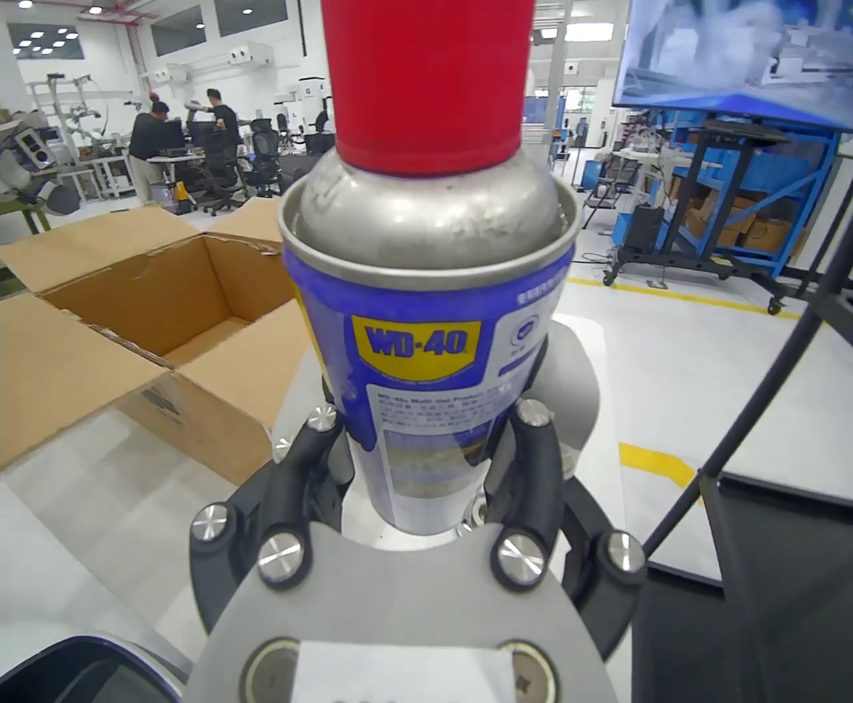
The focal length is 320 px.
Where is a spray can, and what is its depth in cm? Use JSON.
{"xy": [428, 264], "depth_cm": 5.3}
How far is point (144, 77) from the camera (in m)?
4.880
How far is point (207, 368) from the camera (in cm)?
22.0
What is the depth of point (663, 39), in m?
1.606
